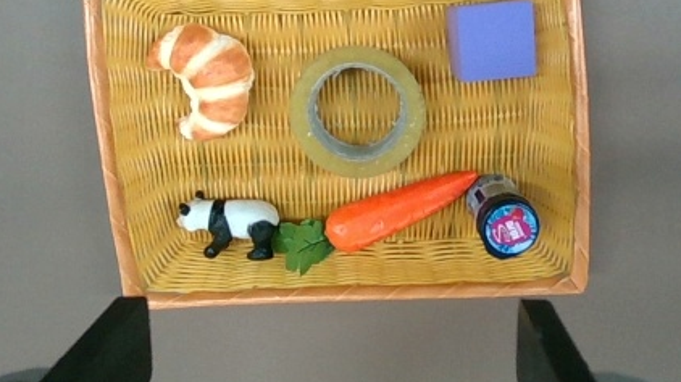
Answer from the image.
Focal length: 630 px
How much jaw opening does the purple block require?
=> 68 millimeters.
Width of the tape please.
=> 112 millimeters.
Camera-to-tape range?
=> 524 millimeters.
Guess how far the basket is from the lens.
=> 565 millimeters.
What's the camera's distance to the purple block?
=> 498 millimeters.
